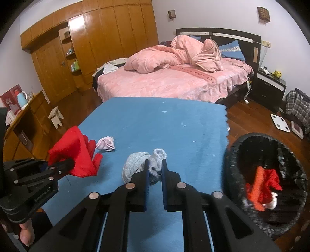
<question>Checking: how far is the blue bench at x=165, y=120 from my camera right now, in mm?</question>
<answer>Approximately 407 mm.</answer>
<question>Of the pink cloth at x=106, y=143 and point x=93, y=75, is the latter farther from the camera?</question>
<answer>Yep.</answer>
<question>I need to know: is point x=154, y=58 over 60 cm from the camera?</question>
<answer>Yep.</answer>
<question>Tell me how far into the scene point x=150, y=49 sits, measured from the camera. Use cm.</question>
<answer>Approximately 122.6 cm.</answer>
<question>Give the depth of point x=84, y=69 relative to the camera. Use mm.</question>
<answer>Approximately 2267 mm.</answer>
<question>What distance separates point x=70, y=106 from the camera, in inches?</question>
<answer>Approximately 80.6 in.</answer>
